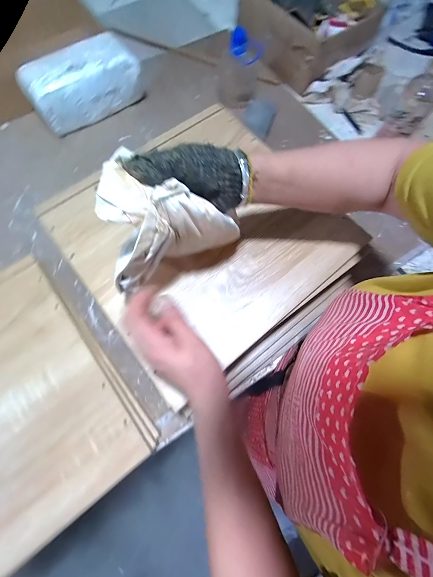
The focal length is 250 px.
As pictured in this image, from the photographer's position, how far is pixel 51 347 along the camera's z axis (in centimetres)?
39.9

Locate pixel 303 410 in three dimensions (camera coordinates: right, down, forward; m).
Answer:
(0.074, 0.104, 0.211)

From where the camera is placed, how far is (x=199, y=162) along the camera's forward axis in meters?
0.245

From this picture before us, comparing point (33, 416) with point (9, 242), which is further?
point (9, 242)

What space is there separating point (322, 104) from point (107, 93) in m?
0.541

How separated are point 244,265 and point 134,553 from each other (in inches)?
56.72

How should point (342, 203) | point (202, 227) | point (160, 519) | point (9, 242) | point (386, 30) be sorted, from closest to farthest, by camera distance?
1. point (202, 227)
2. point (342, 203)
3. point (9, 242)
4. point (386, 30)
5. point (160, 519)

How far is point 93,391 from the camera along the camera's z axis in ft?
1.240

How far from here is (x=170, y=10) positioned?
82.4 cm

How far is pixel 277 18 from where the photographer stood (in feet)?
2.009

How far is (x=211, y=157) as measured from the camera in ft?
0.816

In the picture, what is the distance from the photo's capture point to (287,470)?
221mm

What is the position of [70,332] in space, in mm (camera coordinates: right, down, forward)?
(-240, 73, 405)

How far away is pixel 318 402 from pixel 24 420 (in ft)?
1.374

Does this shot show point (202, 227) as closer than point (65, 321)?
Yes

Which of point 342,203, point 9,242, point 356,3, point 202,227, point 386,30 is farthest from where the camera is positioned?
point 386,30

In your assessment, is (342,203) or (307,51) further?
(307,51)

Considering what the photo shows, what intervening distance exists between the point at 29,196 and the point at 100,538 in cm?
140.0

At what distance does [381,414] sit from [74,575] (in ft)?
5.016

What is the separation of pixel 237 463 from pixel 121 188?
0.284 m

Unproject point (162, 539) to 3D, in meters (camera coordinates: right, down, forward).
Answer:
(-0.244, 1.131, 1.112)

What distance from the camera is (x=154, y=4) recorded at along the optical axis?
0.828 m

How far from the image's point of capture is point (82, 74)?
1.756ft
